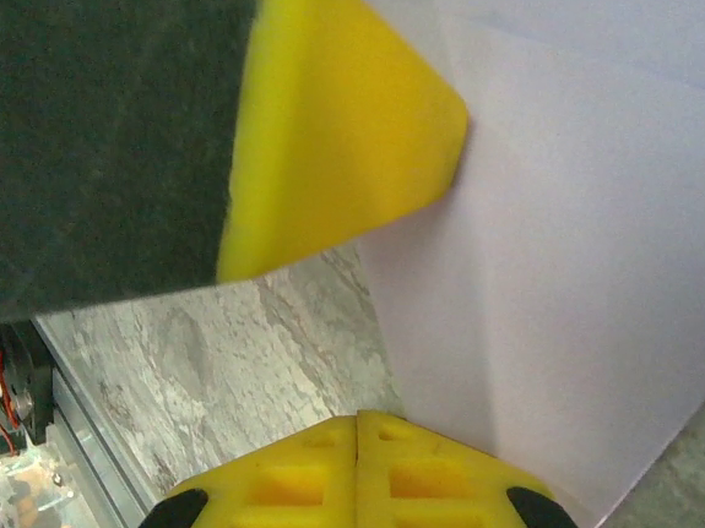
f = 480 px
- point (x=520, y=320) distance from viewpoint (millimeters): 73
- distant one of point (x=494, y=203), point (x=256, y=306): point (x=256, y=306)
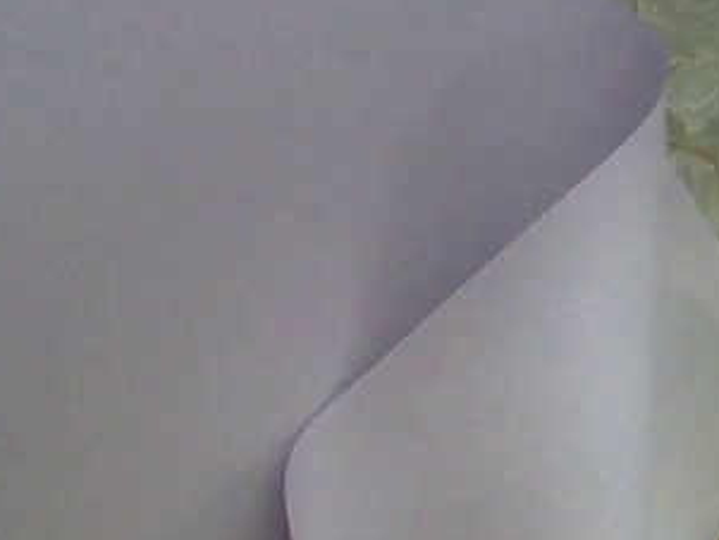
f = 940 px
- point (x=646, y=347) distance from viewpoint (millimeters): 115
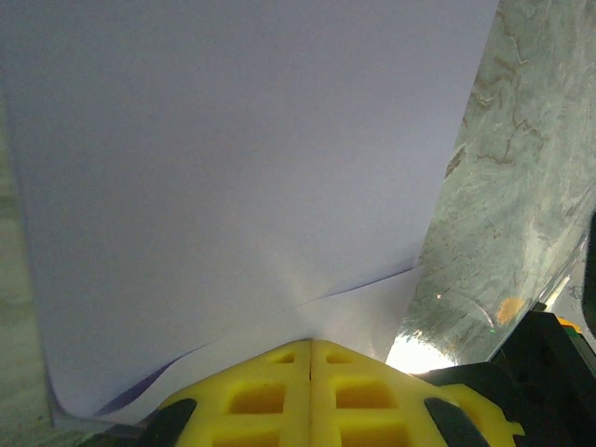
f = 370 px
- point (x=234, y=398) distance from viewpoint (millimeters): 69
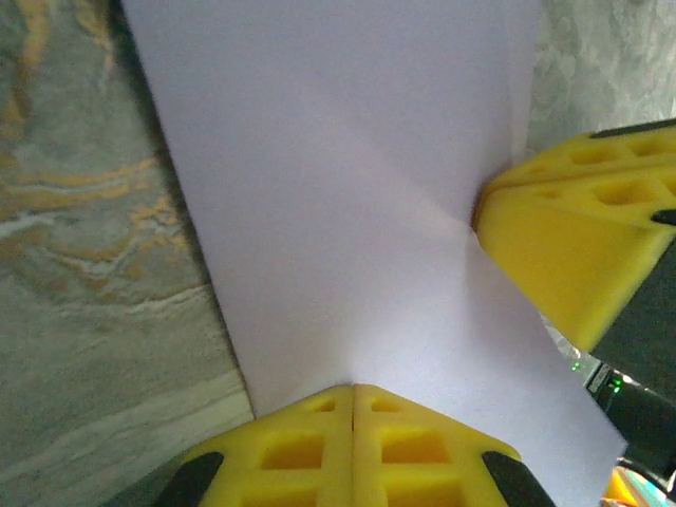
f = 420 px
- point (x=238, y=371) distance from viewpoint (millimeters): 68
